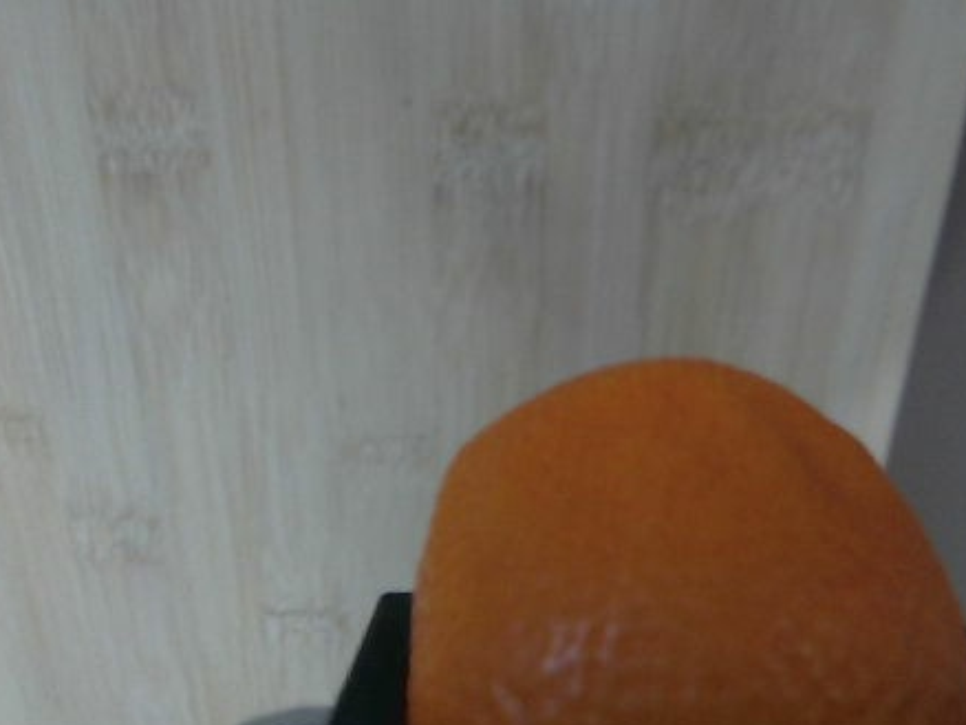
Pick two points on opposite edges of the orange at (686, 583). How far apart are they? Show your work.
Physical span ≈ 6.5 cm
Opposite edges: (417, 583), (949, 583)
Span in the image = 949 - 417 = 532 px
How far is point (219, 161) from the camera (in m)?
0.195
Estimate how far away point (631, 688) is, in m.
0.104
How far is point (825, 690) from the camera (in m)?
0.105
